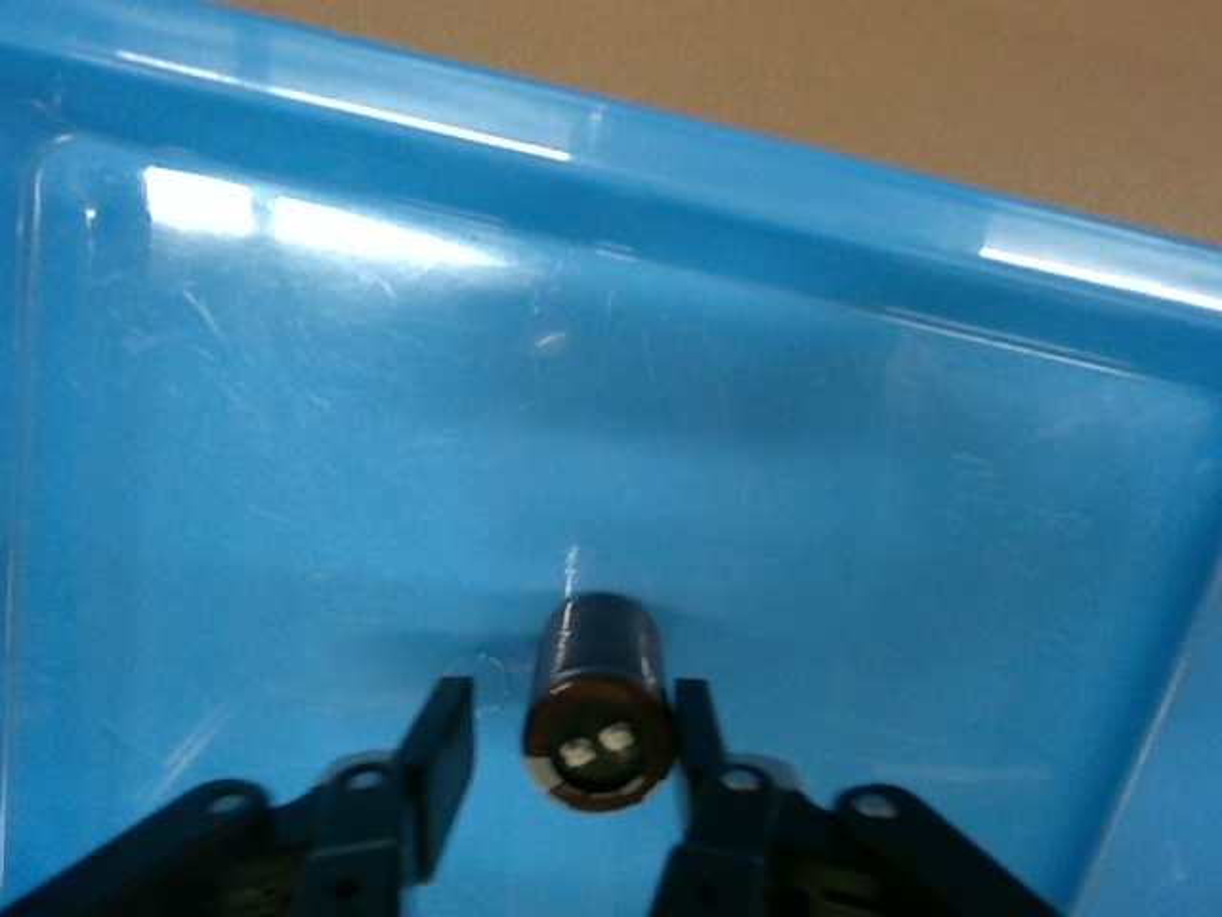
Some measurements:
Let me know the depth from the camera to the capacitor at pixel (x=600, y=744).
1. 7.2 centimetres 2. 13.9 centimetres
2. 13.9 centimetres
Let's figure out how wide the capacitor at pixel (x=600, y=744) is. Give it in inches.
1.0 inches
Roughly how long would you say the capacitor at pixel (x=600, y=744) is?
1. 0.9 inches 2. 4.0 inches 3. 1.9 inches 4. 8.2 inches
3. 1.9 inches
